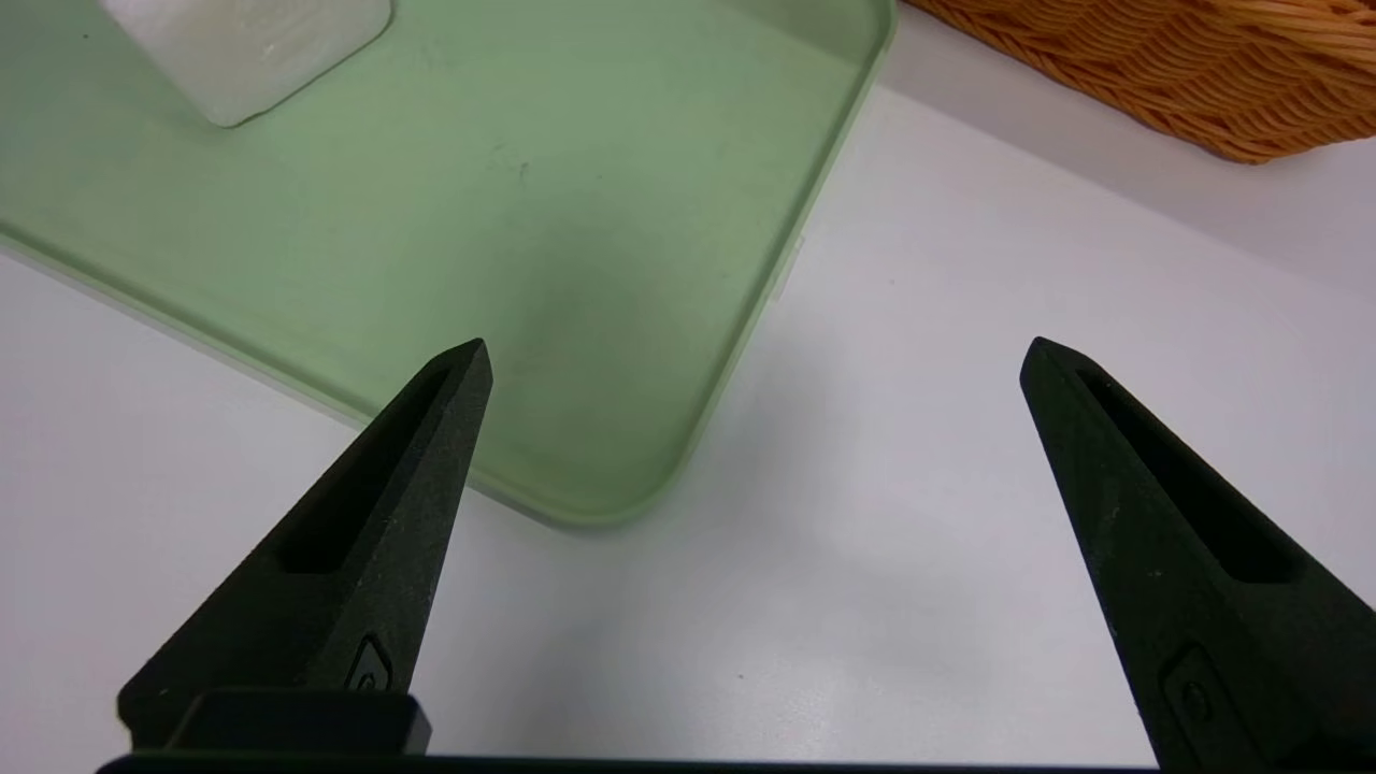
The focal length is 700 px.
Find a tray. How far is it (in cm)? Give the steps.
Location: (528, 186)
Edge pixels: (48, 262), (785, 262)
Apparent size = 785 − 48 = 737 px
Actual size ≈ 26.5 cm
Distance from the camera = focal length × actual size ÷ apparent size = 700 × 26.5 ÷ 737 = 25.2 cm
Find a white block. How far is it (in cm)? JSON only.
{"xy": [241, 49], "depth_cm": 24.3}
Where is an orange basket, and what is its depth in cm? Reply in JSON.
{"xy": [1240, 73], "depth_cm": 24.9}
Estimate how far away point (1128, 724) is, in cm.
23.2
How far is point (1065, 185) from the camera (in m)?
0.289
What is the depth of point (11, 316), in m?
0.245
